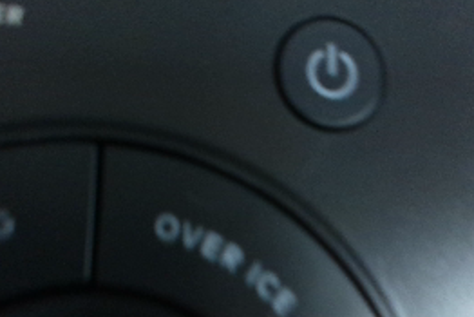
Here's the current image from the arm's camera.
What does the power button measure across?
About 1.2cm.
